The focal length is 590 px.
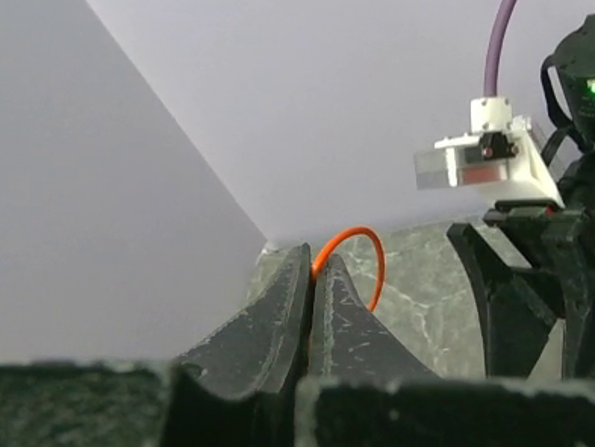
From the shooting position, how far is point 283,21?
34.00 inches

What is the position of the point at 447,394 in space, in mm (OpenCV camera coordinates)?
(8, 10, 33)

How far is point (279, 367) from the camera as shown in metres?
0.080

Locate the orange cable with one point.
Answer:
(382,265)

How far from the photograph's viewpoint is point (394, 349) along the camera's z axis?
8.8cm

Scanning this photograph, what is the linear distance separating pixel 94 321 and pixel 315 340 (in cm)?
83.1

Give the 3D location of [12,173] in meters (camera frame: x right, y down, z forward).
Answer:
(-0.368, -0.066, 0.794)

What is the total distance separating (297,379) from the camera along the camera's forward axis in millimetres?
77

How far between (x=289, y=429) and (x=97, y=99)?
95.3 cm

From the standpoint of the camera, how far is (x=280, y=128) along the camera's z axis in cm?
101.0

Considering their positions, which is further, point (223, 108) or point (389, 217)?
point (389, 217)

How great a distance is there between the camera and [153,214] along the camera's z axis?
986mm

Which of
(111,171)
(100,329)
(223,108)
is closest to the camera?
(100,329)

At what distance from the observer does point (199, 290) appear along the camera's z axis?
1.046 meters

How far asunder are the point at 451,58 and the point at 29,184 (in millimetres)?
605

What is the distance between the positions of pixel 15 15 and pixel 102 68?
0.481ft

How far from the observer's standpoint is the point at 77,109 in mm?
893

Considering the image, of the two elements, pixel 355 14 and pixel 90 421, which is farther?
pixel 355 14
